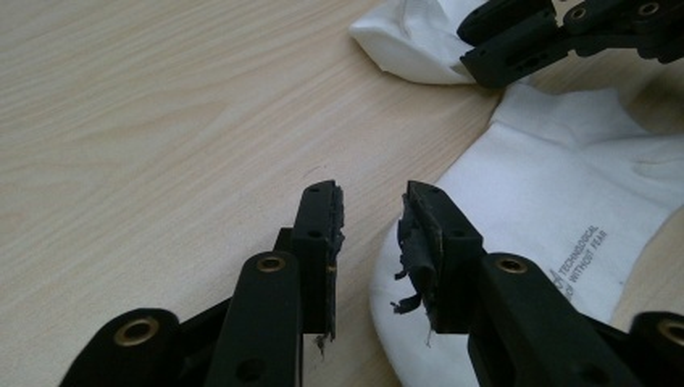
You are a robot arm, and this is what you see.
Depth order question: does the spot at (576, 105) come after the spot at (444, 170) going away from the camera? Reply YES or NO.
YES.
Based on this photo, what's the distance between the spot at (304, 289) and the spot at (658, 320) in cm? Roughly is fine. Reply in plain English.
Going straight from the spot at (304, 289) to the spot at (658, 320) covers 6cm.
If I'm looking through this camera, how far away is the spot at (304, 289) in cm? Roughly is fine. Reply in plain English.
From where the picture was taken, the spot at (304, 289) is about 7cm away.
